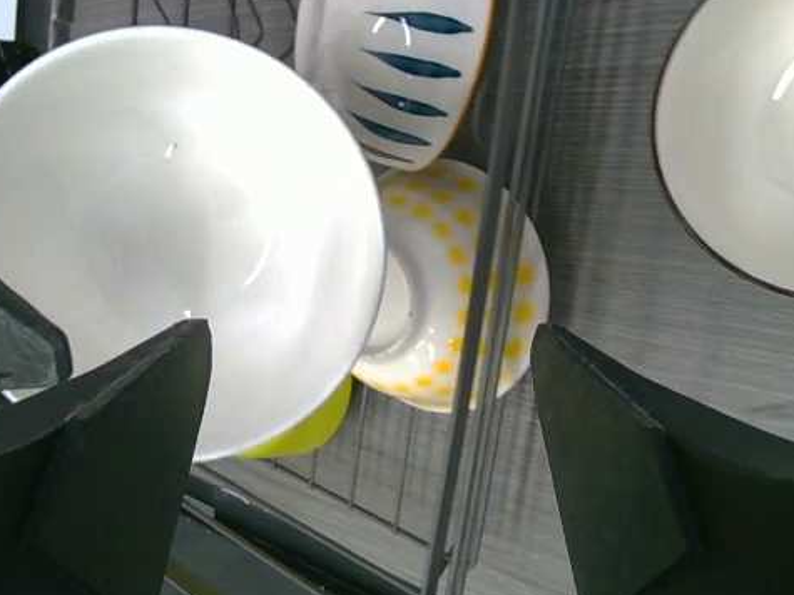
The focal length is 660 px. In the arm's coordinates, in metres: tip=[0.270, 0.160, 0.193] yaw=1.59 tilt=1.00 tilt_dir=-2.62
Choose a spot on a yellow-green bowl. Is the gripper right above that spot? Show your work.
Yellow-green bowl: pixel (301, 445)
Where the gripper would land: (612, 284)
Offset right in the image ≈ -0.157 m
Offset up in the image ≈ -0.095 m
Image right, in the arm's axes = (cos(yaw), sin(yaw)) = (cos(1.59), sin(1.59)) = (-0.019, 1.000)
Image up, in the arm's axes = (-sin(yaw), cos(yaw)) = (-1.000, -0.019)
Move = offset right · image right + offset up · image up = -0.157 · (-0.019, 1.000) + (-0.095) · (-1.000, -0.019) = (0.098, -0.155) m
Target = tip + move = (0.270, 0.160) + (0.098, -0.155) = (0.368, 0.005) m
Length of the move = √(0.098² + (-0.155)²) = 0.183 m
Lined up (within 0.02 m)? 0.183 ≥ 0.02, so no
